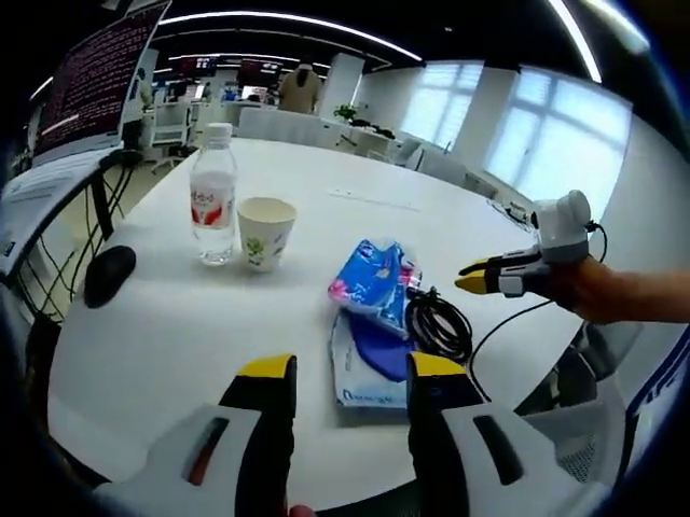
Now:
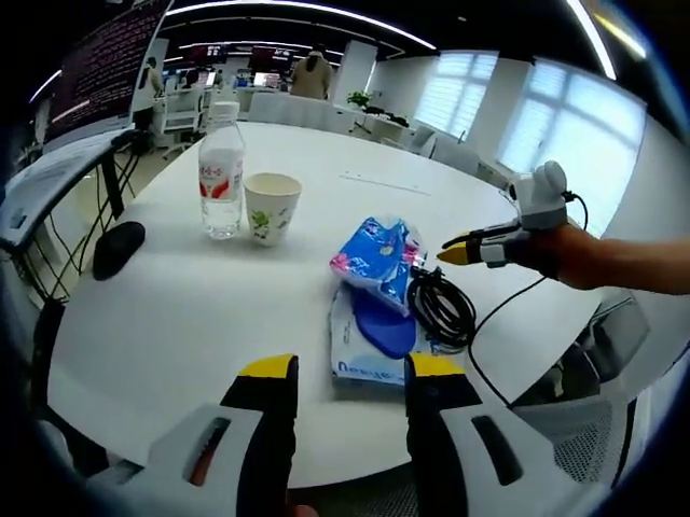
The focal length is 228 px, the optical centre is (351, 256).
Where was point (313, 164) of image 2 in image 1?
[303, 182]
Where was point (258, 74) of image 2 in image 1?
[246, 88]
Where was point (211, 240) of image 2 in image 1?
[204, 266]
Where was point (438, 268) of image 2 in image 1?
[433, 288]
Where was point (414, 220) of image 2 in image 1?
[408, 240]
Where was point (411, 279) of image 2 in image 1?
[407, 300]
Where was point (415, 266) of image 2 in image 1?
[411, 287]
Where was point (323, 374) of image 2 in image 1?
[327, 401]
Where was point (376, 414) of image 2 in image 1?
[382, 436]
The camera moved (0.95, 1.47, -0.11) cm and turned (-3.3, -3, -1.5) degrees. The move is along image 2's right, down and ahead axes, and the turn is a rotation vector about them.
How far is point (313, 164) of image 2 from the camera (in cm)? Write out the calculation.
In image 1: (303, 182)
Lens distortion: too large to triangulate
Depth by eye ≈ 56.5 cm
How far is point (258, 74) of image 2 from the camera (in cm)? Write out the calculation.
In image 1: (246, 88)
Lens distortion: too large to triangulate
Depth by eye ≈ 224.8 cm
